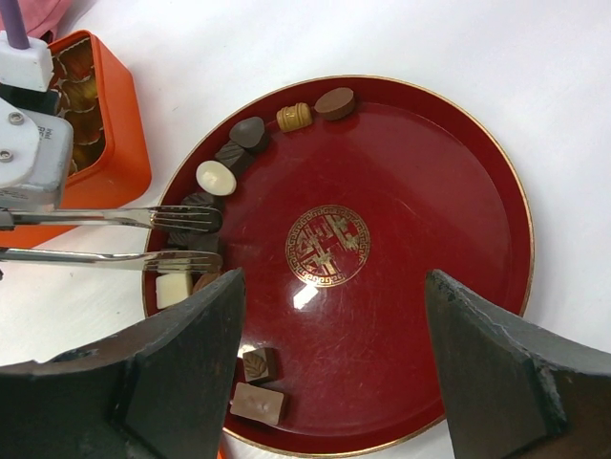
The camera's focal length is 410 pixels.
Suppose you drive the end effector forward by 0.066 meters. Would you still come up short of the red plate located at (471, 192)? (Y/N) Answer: Y
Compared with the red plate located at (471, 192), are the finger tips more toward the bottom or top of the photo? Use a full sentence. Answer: The finger tips are nearer the bottom of the photo than the red plate located at (471, 192).
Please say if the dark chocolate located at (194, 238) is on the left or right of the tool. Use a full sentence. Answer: Compared with the jaws, the dark chocolate located at (194, 238) is off to the left.
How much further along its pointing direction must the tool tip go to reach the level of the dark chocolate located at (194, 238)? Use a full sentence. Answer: Along the tool axis, the dark chocolate located at (194, 238) sits beyond the tool tip by 130 millimeters.
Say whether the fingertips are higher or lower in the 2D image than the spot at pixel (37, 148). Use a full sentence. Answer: The fingertips are lower in the 2D image.
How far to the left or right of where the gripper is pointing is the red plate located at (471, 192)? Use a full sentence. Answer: The lateral shift required before the jaws line up with the red plate located at (471, 192) is 105 millimeters to the right.
